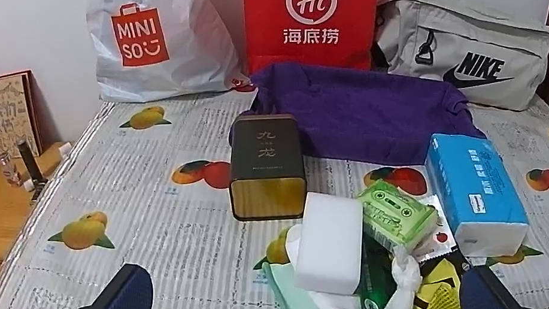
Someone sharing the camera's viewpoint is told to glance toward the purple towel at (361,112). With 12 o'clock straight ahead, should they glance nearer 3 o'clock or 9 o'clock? 3 o'clock
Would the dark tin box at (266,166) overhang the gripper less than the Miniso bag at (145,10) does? yes
